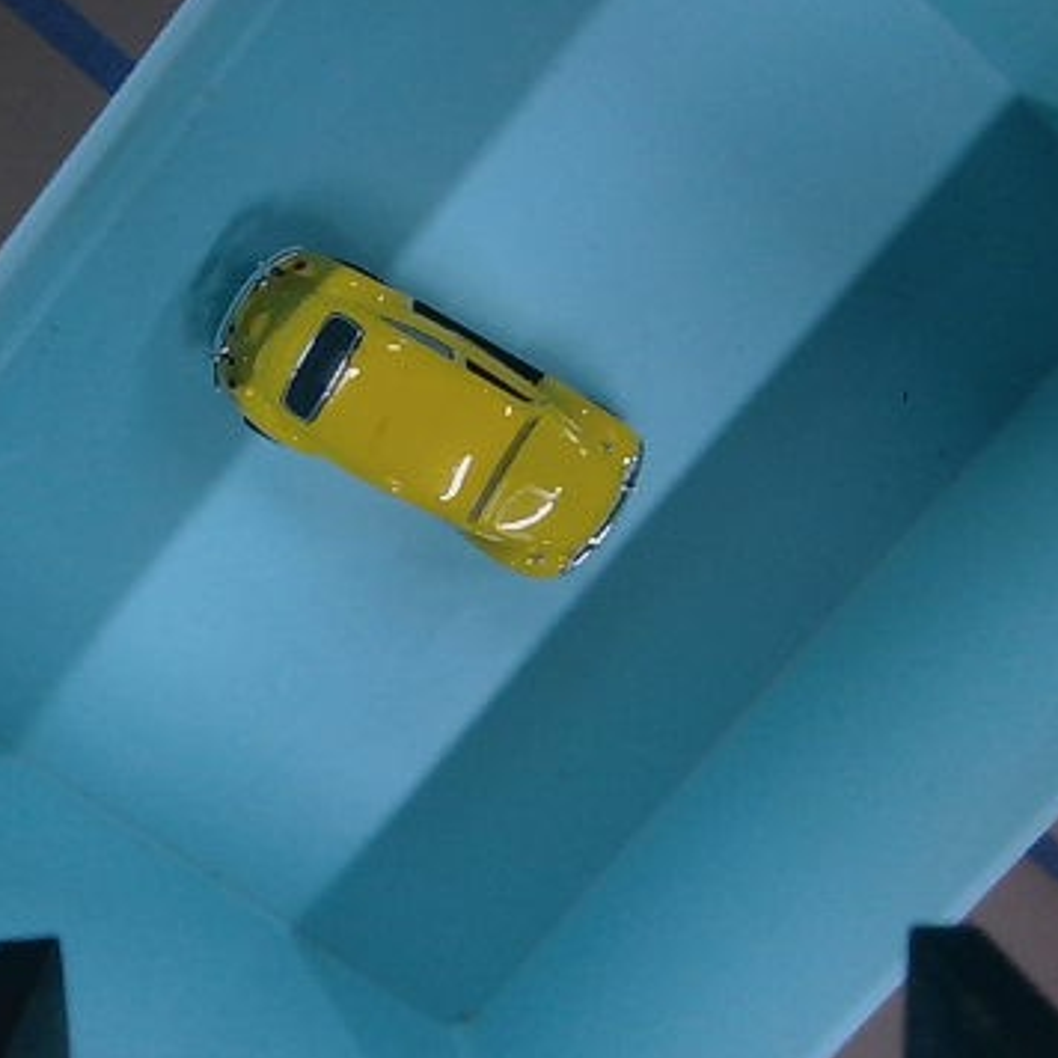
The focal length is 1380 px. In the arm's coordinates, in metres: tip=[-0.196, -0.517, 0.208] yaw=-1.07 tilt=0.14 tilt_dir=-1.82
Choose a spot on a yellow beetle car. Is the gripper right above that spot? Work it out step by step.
Yellow beetle car: at (340, 367)
Going straight down, the gripper lands at: (337, 521)
Error right in the picture ≈ -0.002 m
Error up in the picture ≈ 0.047 m
Picture right, in the arm's axes = (cos(yaw), sin(yaw)) = (cos(-1.07), sin(-1.07)) = (0.480, -0.877)
Picture up, in the arm's axes = (-sin(yaw), cos(yaw)) = (0.877, 0.480)
Move = error right × picture right + error up × picture up = -0.002 × (0.480, -0.877) + 0.047 × (0.877, 0.480) = (0.040, 0.024) m
New position = tip + move = (-0.196, -0.517) + (0.040, 0.024) = (-0.156, -0.493) m
Length of the move = √(0.040² + 0.024²) = 0.047 m
Lined up (within 0.02 m)? 0.047 ≥ 0.02, so no
